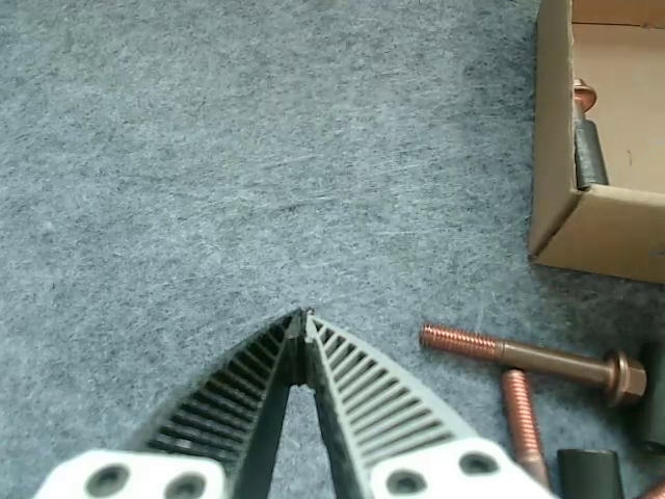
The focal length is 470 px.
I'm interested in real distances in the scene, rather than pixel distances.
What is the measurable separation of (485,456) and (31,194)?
23.9cm

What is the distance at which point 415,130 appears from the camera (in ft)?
0.74

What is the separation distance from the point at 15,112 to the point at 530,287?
0.28 meters

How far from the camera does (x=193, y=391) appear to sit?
9.3 centimetres

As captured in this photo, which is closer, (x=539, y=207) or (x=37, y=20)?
(x=539, y=207)

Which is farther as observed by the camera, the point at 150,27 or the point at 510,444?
the point at 150,27

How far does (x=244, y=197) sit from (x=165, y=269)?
0.05 m

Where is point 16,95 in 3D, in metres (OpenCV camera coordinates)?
(-0.178, -0.087, 0.263)

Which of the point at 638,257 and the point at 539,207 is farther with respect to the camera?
the point at 539,207

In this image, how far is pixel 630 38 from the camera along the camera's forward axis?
237 millimetres

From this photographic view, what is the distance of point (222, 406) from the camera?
91 mm

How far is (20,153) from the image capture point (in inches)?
9.58

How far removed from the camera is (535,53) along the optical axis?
0.798ft

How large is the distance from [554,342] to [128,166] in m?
0.21

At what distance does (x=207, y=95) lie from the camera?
0.820 ft

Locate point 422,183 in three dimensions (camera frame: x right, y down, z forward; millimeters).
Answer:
(41, -30, 213)

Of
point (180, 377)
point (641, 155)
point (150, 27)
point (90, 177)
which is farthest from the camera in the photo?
point (150, 27)

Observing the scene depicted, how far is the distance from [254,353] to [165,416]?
1.13 inches

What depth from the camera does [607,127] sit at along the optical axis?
0.705 feet

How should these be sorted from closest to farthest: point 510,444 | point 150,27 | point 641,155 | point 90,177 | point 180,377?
point 510,444 < point 180,377 < point 641,155 < point 90,177 < point 150,27

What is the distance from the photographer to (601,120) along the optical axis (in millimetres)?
217

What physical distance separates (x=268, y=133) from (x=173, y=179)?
0.169 feet

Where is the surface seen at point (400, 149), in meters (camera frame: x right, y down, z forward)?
(0.032, -0.048, 0.223)
